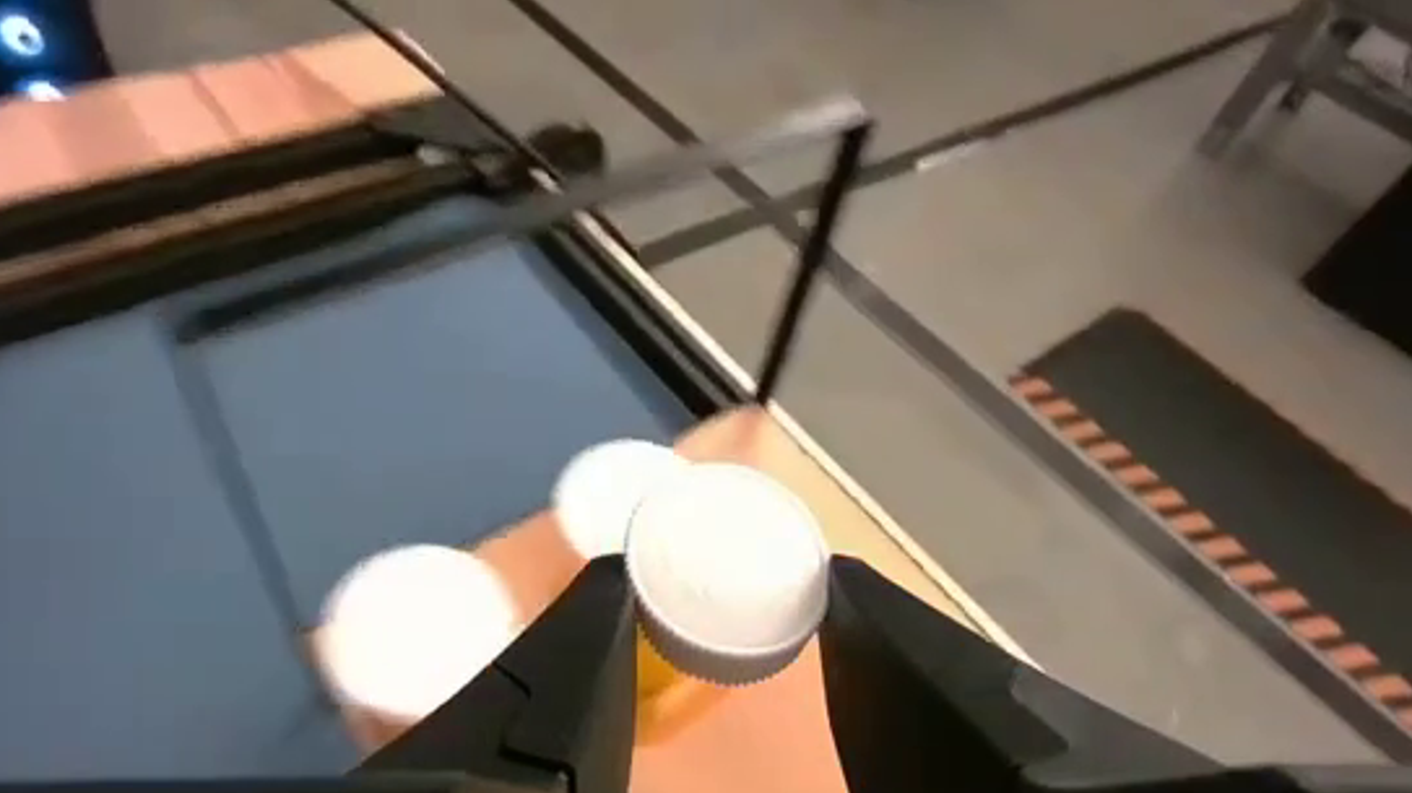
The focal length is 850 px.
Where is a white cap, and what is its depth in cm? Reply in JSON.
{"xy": [729, 555], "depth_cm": 9.9}
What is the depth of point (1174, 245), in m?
2.143
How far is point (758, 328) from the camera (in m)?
1.720
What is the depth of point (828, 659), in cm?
10.1
